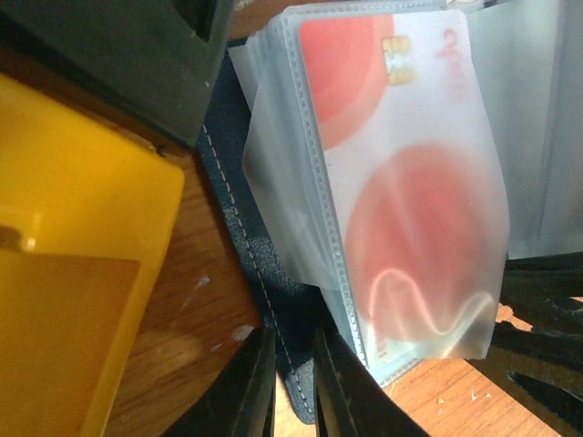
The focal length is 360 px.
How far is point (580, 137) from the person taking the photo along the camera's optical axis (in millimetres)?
127

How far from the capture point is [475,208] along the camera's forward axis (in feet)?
0.335

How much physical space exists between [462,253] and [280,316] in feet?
0.176

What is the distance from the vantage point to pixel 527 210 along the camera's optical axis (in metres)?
0.126

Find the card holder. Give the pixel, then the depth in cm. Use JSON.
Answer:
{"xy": [261, 278], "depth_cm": 9.4}

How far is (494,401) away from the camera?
0.454 feet

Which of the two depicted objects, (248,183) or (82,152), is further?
(248,183)

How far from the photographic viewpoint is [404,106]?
89mm

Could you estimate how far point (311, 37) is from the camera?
0.252 ft

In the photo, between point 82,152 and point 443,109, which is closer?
point 82,152

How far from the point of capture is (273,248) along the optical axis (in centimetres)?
9.4

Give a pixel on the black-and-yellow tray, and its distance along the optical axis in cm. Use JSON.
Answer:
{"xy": [82, 254], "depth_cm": 4.0}

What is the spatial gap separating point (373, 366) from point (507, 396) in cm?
8.8

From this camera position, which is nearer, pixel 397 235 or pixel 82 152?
pixel 82 152

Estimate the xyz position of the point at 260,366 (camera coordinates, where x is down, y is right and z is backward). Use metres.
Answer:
(0.031, -0.006, -0.075)

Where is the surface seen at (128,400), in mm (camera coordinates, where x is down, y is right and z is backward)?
(43, -38, -85)

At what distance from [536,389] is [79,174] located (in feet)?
0.387

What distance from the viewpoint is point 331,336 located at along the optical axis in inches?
3.33

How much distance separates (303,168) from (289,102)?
0.050ft
